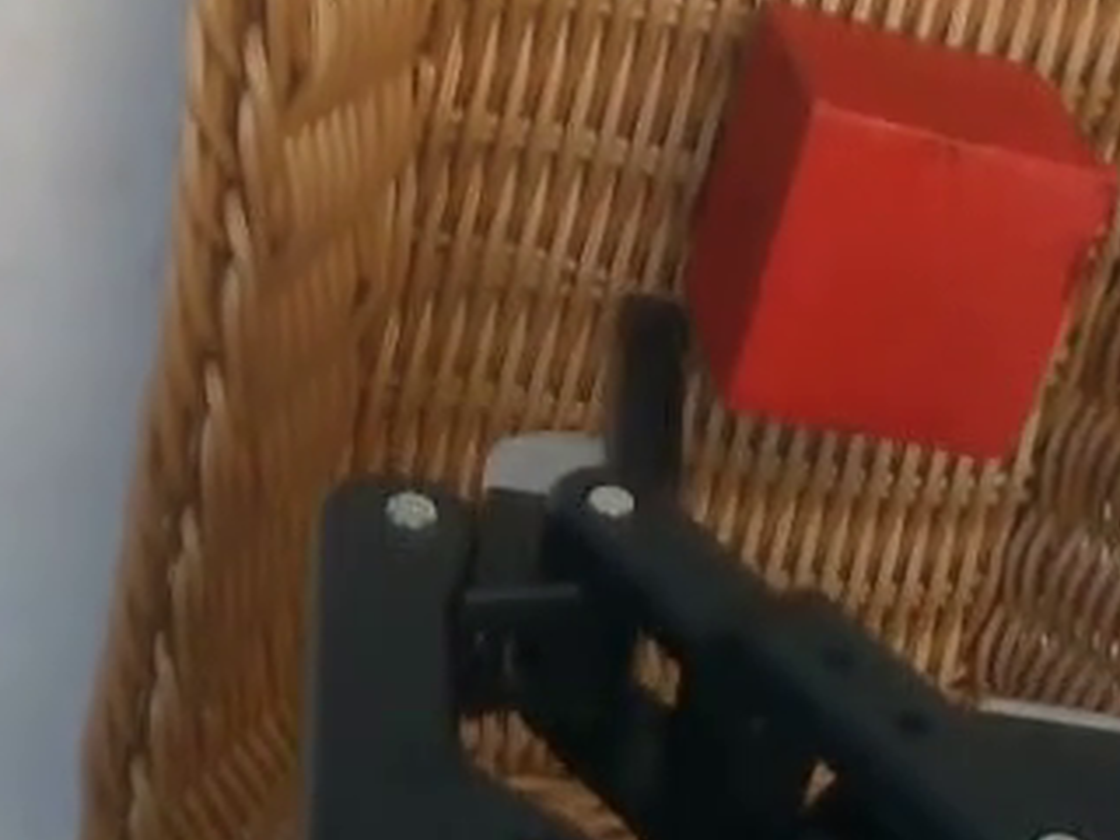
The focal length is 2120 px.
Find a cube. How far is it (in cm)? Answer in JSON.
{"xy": [901, 225], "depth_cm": 31.9}
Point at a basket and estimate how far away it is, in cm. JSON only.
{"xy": [232, 470], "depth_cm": 33.3}
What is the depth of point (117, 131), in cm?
35.8
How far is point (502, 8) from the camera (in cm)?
34.3
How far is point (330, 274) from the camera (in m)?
0.343
